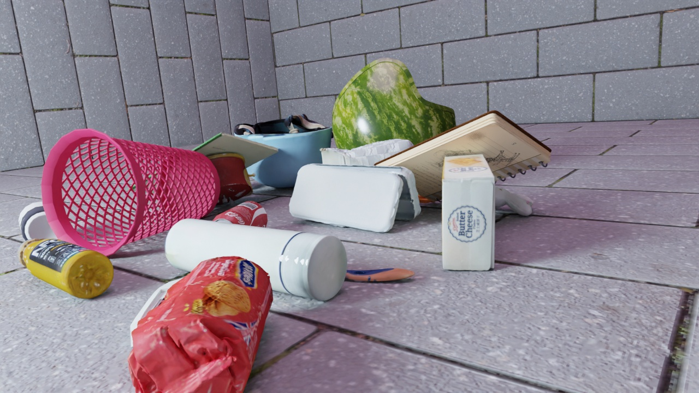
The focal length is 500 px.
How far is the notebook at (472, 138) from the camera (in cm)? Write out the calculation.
Edges: (376, 164), (550, 150)
Real span parallel to the image plane ~ 27.1 cm
Span in pixels = sqrt((550 - 376)**2 + (164 - 150)**2) = 175 px
Distance = focal length * real span / span in pixels = 500 * 27.1 / 175 = 77.4 cm
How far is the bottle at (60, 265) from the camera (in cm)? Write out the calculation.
Edges: (19, 250), (112, 281)
Real span parallel to the image plane ~ 11.9 cm
Span in pixels = sqrt((112 - 19)**2 + (281 - 250)**2) = 98 px
Distance = focal length * real span / span in pixels = 500 * 11.9 / 98 = 60.7 cm
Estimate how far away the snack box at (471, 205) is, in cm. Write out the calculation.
Edges: (468, 155), (468, 270)
Real span parallel to the image plane ~ 14.6 cm
Span in pixels = 270 - 155 = 115 px
Distance = focal length * real span / span in pixels = 500 * 14.6 / 115 = 63.5 cm
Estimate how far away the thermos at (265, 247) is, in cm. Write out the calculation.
Edges: (165, 241), (345, 272)
Real span parallel to the image plane ~ 20.4 cm
Span in pixels = sqrt((345 - 165)**2 + (272 - 241)**2) = 183 px
Distance = focal length * real span / span in pixels = 500 * 20.4 / 183 = 55.7 cm
